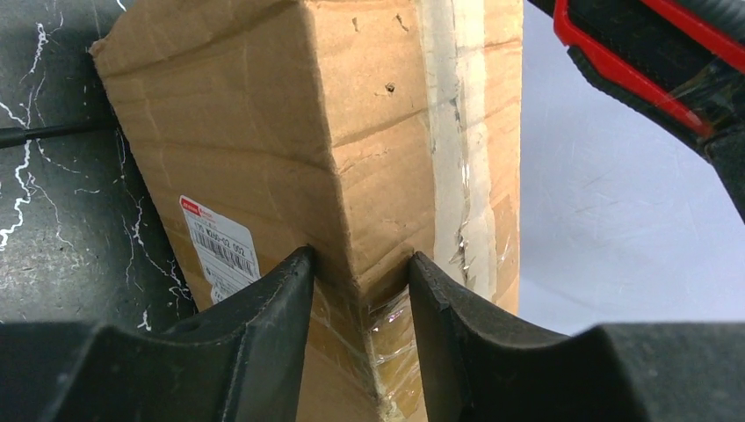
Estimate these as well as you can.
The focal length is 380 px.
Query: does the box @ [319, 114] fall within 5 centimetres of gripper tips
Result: Nope.
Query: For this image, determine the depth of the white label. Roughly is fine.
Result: 19 centimetres.
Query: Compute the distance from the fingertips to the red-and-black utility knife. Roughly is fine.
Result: 11 centimetres.
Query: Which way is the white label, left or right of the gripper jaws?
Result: Left.
